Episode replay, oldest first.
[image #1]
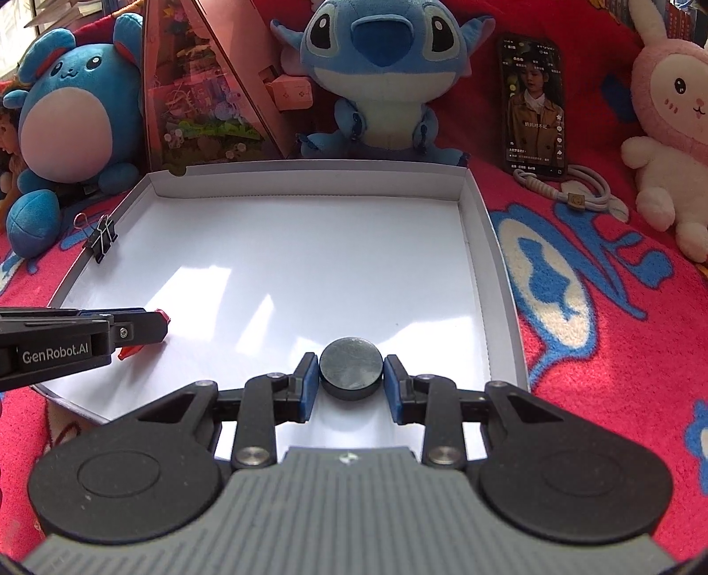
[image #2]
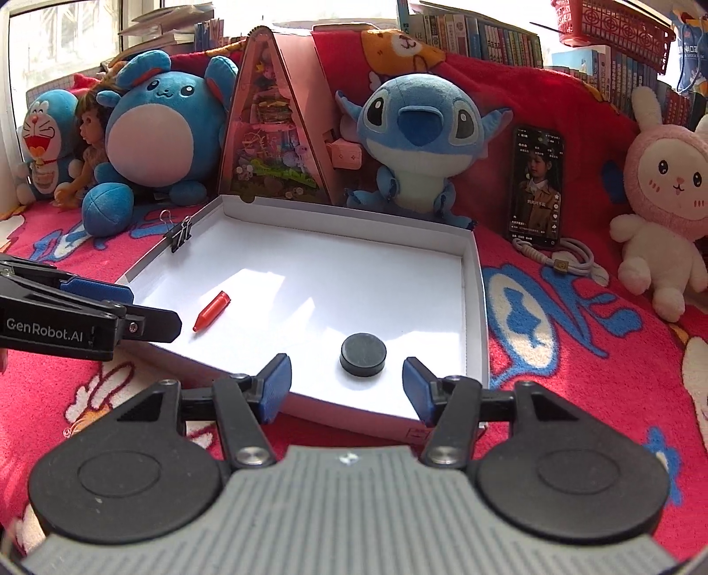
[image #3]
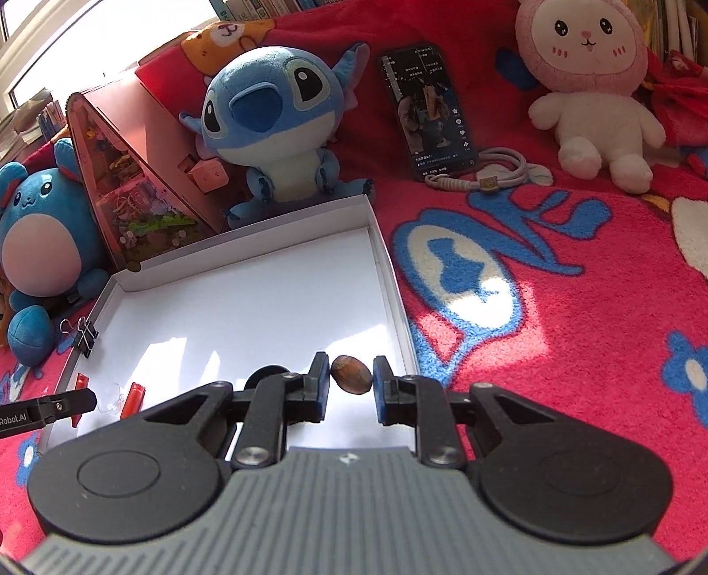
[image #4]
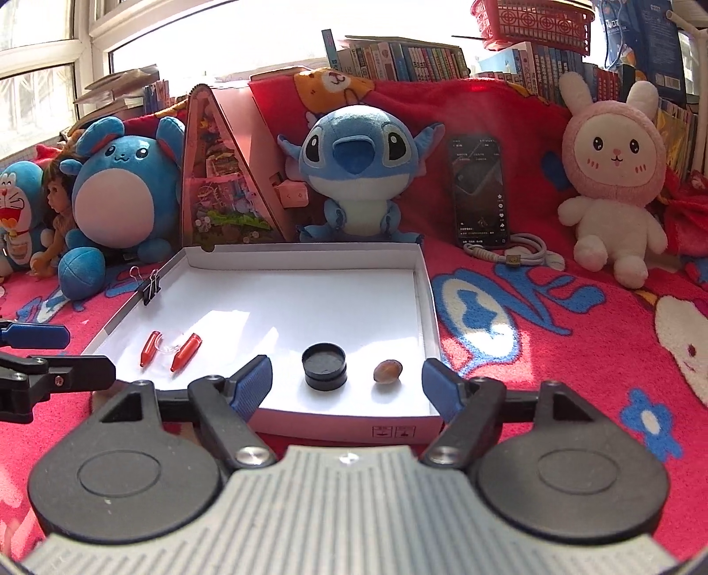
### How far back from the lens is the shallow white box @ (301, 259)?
15.1 inches.

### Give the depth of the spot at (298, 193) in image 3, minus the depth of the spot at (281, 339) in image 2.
2.7 inches.

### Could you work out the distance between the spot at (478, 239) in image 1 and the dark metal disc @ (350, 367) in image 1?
5.1 inches.

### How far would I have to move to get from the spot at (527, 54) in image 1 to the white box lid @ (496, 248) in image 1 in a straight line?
10.3 inches.

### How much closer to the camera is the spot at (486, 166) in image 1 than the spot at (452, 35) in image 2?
2.5 inches.

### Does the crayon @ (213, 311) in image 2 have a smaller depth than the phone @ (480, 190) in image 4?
Yes.

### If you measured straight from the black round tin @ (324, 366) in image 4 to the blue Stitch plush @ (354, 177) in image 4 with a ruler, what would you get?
8.7 inches.

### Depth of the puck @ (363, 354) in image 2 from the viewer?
9.1 inches.

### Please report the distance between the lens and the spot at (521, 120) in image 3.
13.1 inches.

